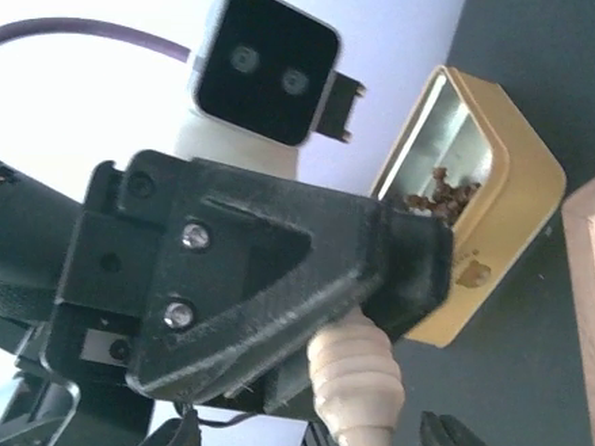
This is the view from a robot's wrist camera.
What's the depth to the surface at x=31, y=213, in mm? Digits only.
200
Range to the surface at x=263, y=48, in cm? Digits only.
17.2
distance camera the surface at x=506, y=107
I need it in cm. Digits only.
42.4
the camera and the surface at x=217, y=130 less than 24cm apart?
yep
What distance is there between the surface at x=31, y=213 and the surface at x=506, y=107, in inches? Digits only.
14.1
